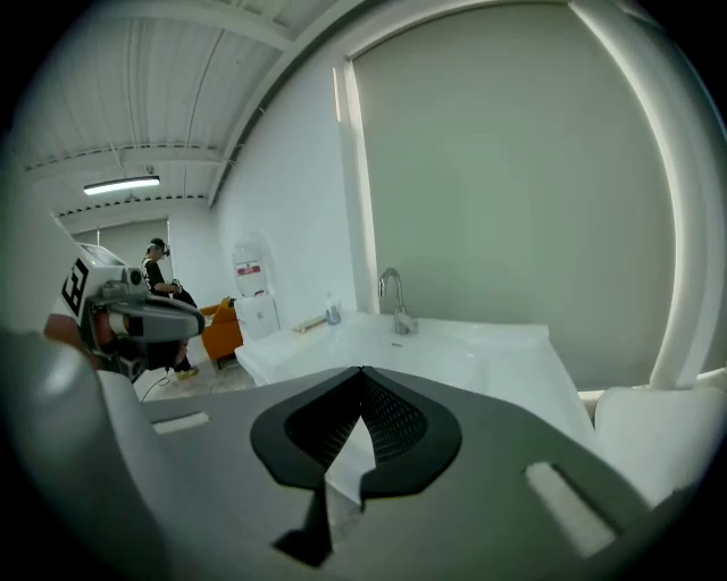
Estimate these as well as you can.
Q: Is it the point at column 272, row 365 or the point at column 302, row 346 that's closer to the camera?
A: the point at column 272, row 365
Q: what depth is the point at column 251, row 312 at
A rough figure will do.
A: 1275 mm
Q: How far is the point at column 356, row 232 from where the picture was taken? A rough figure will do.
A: 798 mm
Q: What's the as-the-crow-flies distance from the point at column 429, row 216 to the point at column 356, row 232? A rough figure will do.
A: 345 mm
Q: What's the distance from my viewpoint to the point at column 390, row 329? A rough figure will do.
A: 680 mm
